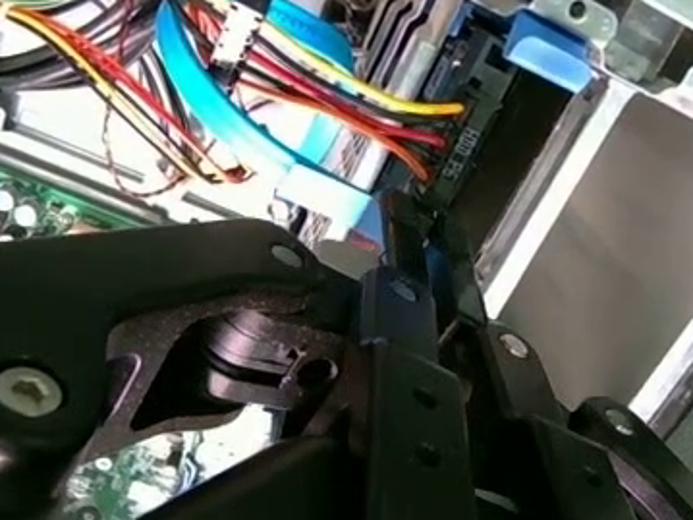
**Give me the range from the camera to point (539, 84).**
About 15.8 centimeters from the camera.

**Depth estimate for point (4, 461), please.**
Estimated at 6.5 centimeters.

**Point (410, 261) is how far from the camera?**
That's 13.3 centimeters.

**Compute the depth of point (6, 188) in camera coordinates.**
The depth is 30.1 centimeters.

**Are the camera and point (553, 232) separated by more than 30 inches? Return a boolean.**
false

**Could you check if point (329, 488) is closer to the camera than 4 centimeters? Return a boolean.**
false

